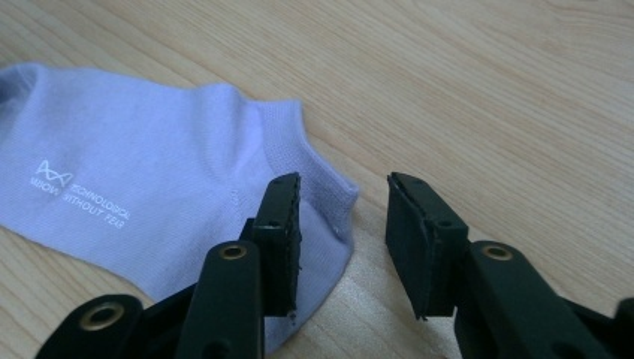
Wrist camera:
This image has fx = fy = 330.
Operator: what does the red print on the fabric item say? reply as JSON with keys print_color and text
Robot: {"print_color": "white, not red", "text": "MEOW TECHNOLOGICAL WITHOUT FEAR (small print, a few letters hard to read)"}
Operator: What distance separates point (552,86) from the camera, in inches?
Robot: 5.5 in
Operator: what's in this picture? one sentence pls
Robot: A black two-finger gripper is open over a light wood-grain surface, next to a pale purple-blue sock.
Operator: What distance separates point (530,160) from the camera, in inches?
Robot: 4.9 in
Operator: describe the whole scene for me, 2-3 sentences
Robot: A pale lavender-blue sock with small white printed text lies on a light wood-grain surface, on the left side of the view. Two black gripper fingers reach in from the bottom, with the left one over the sock's ribbed opening and the right one over bare surface. The rest of the surface in view is clear.
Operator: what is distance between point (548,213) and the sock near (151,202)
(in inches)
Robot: 5.6 in
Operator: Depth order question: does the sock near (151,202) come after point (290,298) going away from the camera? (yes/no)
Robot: yes
